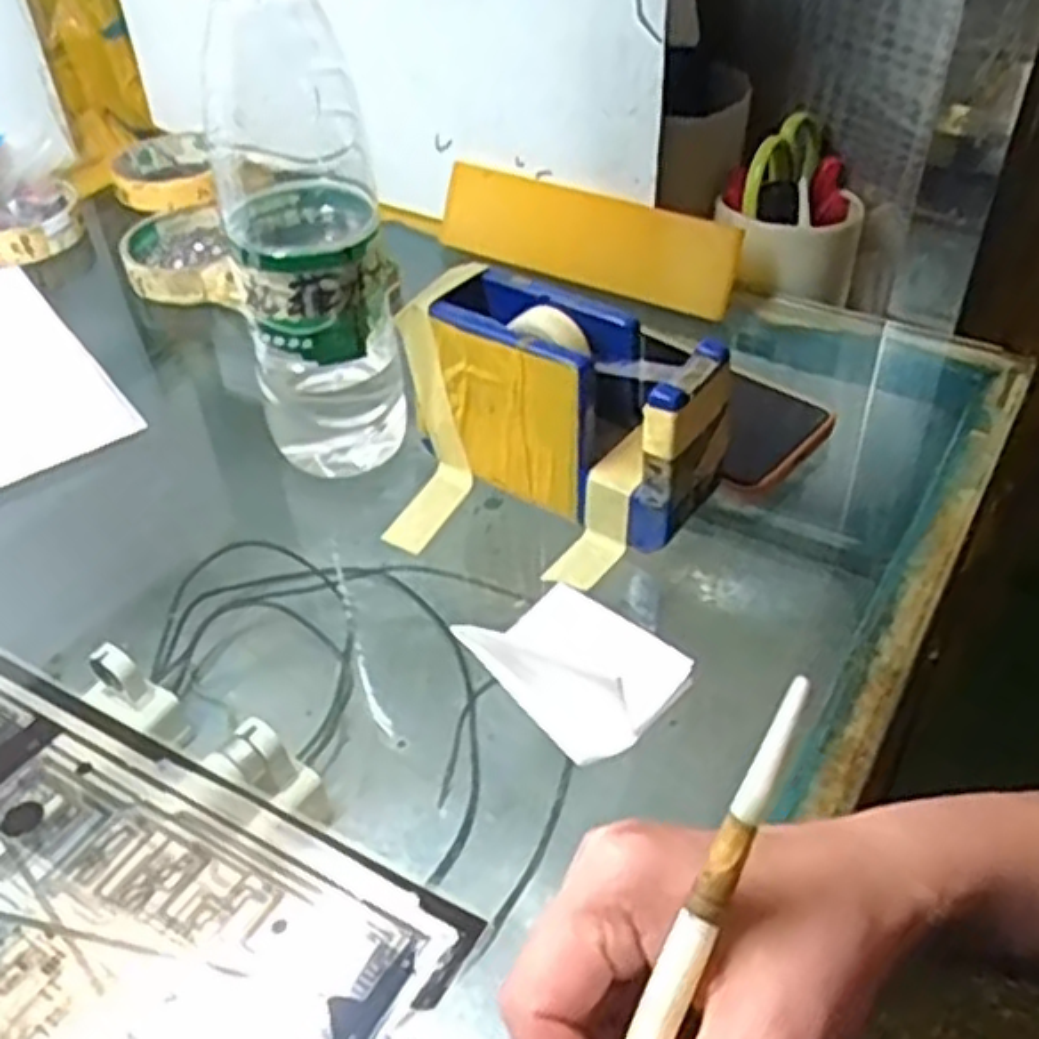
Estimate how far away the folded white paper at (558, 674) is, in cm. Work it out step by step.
Opposite edges: (453, 625), (592, 763)
Actual size ≈ 7.0 cm
Size in the image = √((592 - 453)² + (763 - 625)²) = 196 px
Focal length ≈ 1020 px
Distance from the camera = focal length · actual size / size in the image = 1020 · 7.0 / 196 = 36.4 cm
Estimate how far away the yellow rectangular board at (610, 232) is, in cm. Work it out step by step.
Opposite edges: (444, 203), (735, 278)
Actual size ≈ 17.3 cm
Size in the image = √((735 - 444)² + (278 - 203)²) = 301 px
Distance from the camera = focal length · actual size / size in the image = 1020 · 17.3 / 301 = 58.6 cm
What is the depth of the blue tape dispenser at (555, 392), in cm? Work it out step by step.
Opposite edges: (399, 316), (719, 425)
Actual size ≈ 14.3 cm
Size in the image = √((719 - 399)² + (425 - 316)²) = 338 px
Distance from the camera = focal length · actual size / size in the image = 1020 · 14.3 / 338 = 43.2 cm
